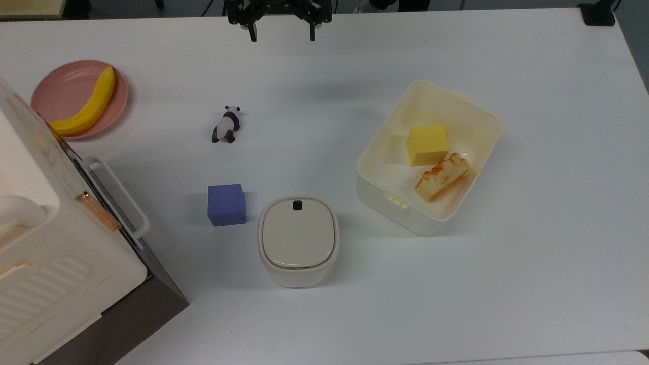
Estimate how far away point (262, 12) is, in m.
0.639
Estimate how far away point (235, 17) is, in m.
0.656
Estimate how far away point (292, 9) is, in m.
0.633
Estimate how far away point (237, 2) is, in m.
0.627
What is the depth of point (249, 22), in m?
0.665
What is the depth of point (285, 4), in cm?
62.1
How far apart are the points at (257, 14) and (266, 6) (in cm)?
2.5
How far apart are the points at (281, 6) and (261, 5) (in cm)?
2.8
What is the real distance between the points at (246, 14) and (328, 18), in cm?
12.2
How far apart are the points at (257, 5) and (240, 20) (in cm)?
4.8
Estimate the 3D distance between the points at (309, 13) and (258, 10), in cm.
7.2
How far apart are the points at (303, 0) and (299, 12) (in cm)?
1.9
